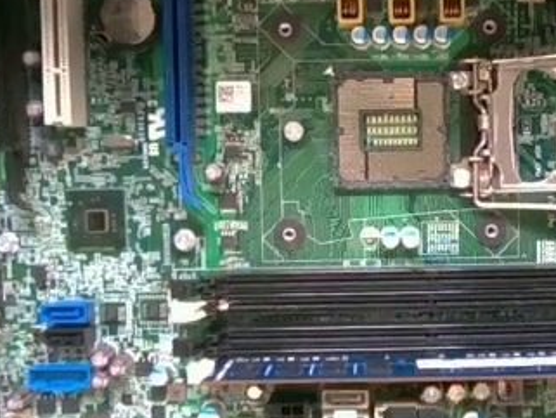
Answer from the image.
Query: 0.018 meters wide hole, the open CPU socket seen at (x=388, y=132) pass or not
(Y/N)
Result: N
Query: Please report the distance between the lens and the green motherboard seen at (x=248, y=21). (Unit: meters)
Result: 0.249 meters
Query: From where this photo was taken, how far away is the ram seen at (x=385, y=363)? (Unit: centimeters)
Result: 23.9 centimeters
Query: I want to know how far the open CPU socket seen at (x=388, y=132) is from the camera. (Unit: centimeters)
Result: 25.1 centimeters
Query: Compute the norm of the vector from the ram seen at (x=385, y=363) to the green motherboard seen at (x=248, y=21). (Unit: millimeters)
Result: 132 millimeters
